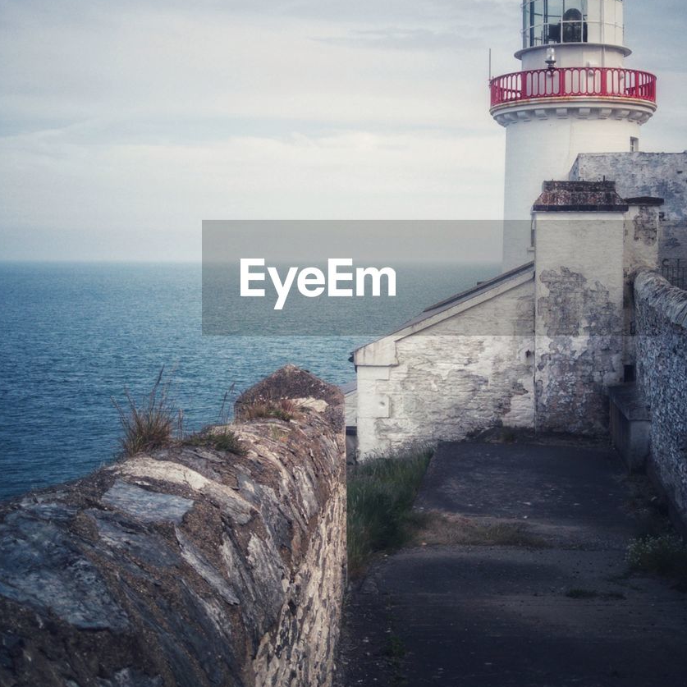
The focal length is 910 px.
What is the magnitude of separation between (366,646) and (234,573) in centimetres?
364

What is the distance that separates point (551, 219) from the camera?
14138mm

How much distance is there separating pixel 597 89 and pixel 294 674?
1897cm

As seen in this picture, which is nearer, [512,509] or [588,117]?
[512,509]

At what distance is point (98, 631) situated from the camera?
2.04 meters

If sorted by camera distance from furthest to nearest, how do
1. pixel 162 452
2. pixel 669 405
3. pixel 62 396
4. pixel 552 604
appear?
pixel 62 396, pixel 669 405, pixel 552 604, pixel 162 452

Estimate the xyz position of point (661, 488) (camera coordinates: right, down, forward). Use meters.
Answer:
(3.57, 1.63, 10.35)

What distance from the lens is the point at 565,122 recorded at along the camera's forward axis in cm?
2078

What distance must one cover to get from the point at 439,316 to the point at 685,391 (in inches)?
254

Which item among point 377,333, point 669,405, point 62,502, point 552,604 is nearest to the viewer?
point 62,502

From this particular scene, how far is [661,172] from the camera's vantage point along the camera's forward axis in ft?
52.9

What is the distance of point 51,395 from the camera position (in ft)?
141

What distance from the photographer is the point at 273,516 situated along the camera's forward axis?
3688mm

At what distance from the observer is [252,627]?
9.75 feet

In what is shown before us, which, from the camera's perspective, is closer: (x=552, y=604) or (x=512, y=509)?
(x=552, y=604)

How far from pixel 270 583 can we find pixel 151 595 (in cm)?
98

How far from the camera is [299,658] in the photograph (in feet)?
13.1

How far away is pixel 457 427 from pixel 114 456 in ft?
38.3

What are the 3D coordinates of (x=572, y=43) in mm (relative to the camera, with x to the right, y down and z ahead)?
(5430, -7092, 21105)

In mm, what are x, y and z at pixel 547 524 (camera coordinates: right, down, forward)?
(2197, 1948, 9974)

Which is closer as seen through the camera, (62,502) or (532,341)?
(62,502)

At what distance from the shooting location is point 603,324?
14.2 m

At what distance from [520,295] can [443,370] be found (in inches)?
69.8
